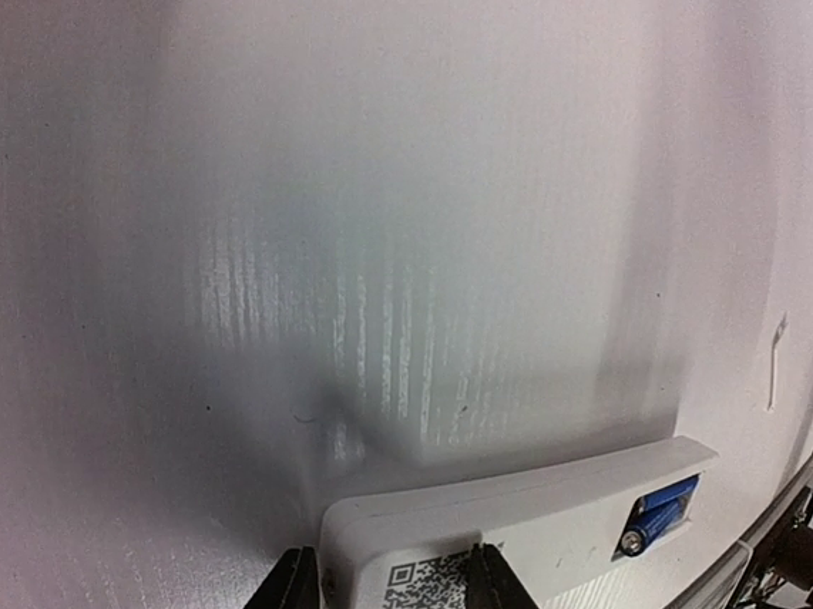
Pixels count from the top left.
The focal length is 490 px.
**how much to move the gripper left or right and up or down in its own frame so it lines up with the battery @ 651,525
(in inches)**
right by 3.2 inches / down by 0.9 inches

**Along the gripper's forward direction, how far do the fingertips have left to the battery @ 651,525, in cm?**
2.6 centimeters

